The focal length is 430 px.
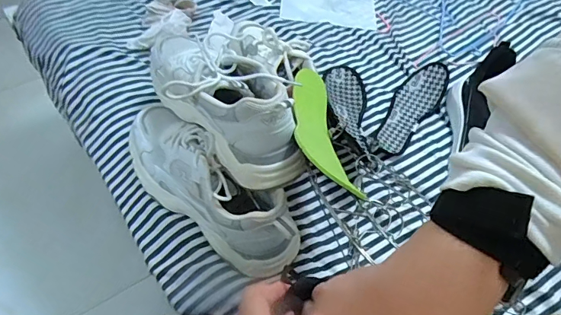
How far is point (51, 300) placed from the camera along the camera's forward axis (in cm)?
95.1

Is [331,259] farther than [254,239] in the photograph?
Yes

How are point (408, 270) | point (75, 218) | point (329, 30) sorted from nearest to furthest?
1. point (408, 270)
2. point (329, 30)
3. point (75, 218)

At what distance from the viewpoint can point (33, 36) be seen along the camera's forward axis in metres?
0.754

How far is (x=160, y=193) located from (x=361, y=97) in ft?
1.207

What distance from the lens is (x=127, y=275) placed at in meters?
0.966

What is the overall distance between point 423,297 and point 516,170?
3.24 inches

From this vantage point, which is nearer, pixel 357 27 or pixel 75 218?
pixel 357 27

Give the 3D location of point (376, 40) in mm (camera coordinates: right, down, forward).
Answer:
(187, -227, 837)

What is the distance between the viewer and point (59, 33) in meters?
0.731

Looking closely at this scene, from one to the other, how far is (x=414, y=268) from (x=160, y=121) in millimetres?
436

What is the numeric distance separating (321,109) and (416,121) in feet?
0.715

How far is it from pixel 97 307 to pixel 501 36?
40.85 inches

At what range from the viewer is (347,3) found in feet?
2.854

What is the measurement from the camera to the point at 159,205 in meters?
0.574

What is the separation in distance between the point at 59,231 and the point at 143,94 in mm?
507

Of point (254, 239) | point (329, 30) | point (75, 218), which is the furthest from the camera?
point (75, 218)

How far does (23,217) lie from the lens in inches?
39.84

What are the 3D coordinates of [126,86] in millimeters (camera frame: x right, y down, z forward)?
(-241, -112, 676)

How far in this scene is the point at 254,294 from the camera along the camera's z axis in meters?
0.295

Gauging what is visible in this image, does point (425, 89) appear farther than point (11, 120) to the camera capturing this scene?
No

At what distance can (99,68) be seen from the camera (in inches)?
27.29

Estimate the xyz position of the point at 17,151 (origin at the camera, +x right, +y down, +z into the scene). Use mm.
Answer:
(-700, -17, 1146)
